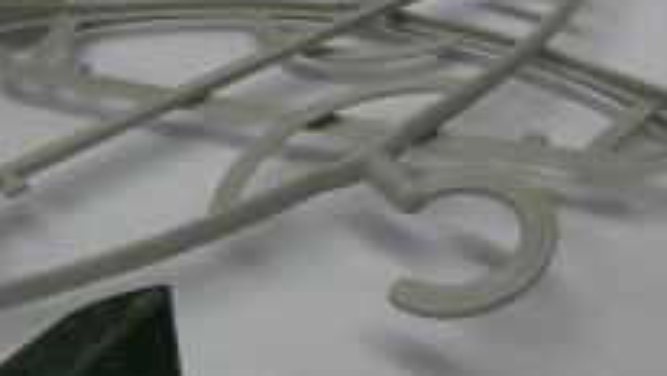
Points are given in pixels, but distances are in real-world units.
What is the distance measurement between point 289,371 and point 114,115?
18.2cm

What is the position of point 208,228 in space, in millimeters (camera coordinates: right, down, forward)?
(-43, 15, 259)

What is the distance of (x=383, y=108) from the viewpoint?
332 millimetres

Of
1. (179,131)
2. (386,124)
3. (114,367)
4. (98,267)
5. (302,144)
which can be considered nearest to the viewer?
(114,367)

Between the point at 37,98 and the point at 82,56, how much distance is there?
37mm

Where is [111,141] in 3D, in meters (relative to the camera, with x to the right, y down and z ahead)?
(-0.099, -0.020, 0.346)

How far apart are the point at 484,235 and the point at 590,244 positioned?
4.0 centimetres

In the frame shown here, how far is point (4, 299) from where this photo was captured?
261 mm

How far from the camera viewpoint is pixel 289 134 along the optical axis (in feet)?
0.965

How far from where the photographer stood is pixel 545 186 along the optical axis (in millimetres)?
275

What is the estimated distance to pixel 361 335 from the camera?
23.8 cm

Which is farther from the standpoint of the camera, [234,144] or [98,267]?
[234,144]

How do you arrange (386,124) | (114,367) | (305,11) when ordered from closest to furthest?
1. (114,367)
2. (386,124)
3. (305,11)

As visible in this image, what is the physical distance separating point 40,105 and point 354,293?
8.23 inches

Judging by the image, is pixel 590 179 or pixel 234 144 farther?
pixel 234 144

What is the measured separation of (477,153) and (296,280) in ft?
0.278

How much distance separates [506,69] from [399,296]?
0.438 ft

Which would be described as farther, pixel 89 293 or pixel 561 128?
pixel 561 128

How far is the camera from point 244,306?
0.845 feet

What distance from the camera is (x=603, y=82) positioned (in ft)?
0.979

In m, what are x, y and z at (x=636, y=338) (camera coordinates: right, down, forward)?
(0.099, 0.049, 0.216)

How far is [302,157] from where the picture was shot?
31.4 cm

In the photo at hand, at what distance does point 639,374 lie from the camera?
0.206 metres
